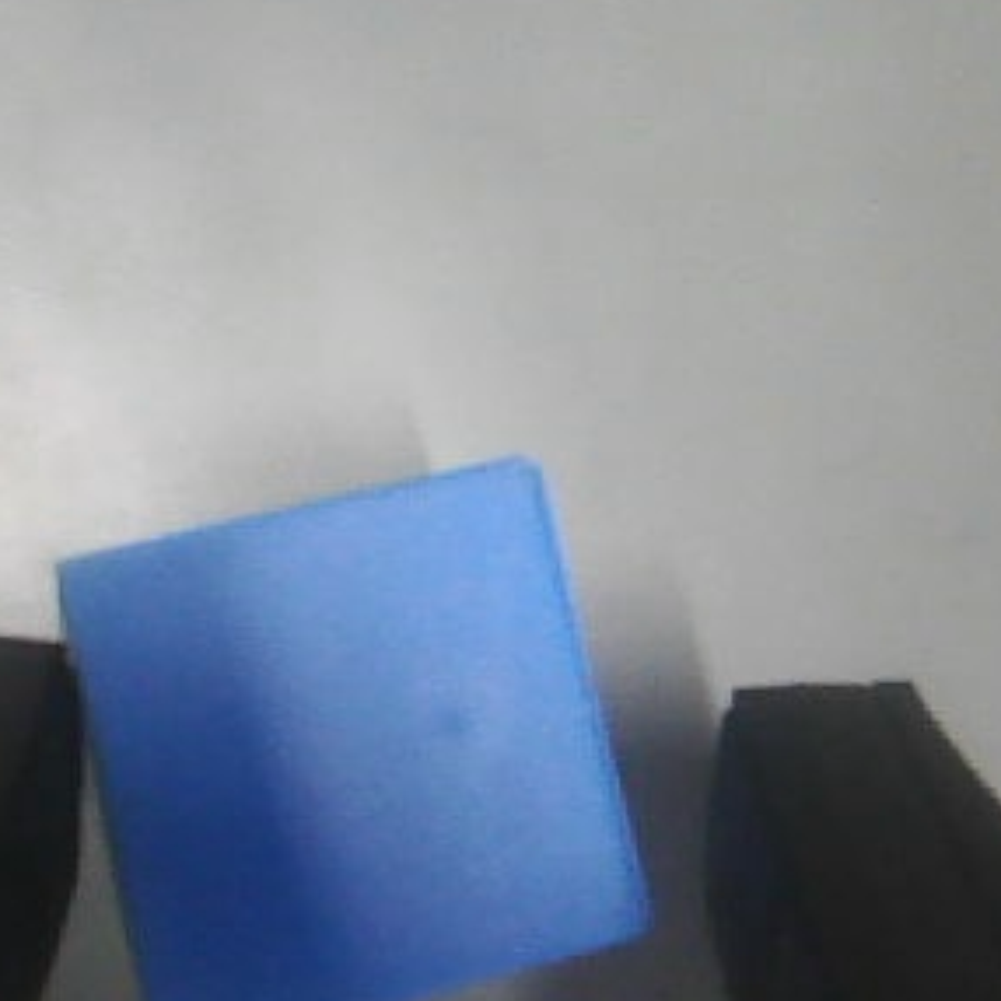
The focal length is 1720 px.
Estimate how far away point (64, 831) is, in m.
0.12
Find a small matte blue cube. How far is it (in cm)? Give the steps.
Location: (355, 775)
Opposite edges: (106, 820), (597, 705)
Apparent size = √((597 - 106)² + (820 - 705)²) = 504 px
Actual size ≈ 3.6 cm
Depth = focal length × actual size / apparent size = 1720 × 3.6 / 504 = 12.3 cm
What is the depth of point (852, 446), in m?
0.17
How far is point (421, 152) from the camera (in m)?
0.17
